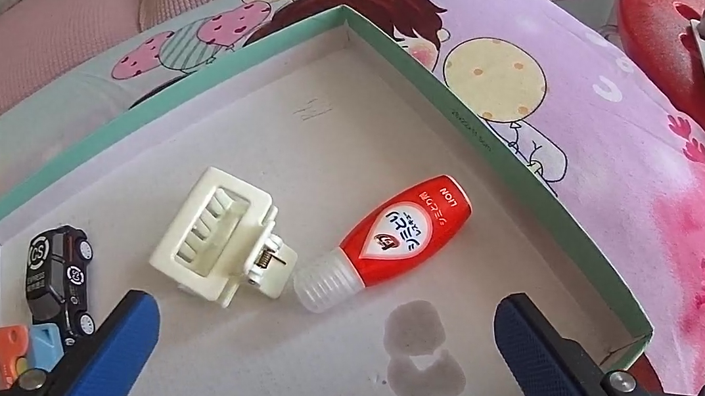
<question>Within the frame, could more equal-width items be lined up side by side to the right of the black toy car than to its left?</question>
<answer>yes</answer>
<question>Suppose a caption reads 'the cream plastic clip appears on the right side of the black toy car'. Is the caption in error?</question>
<answer>no</answer>
<question>To bring the cream plastic clip to the middle of the view, should the image content be dragged left or right?</question>
<answer>right</answer>
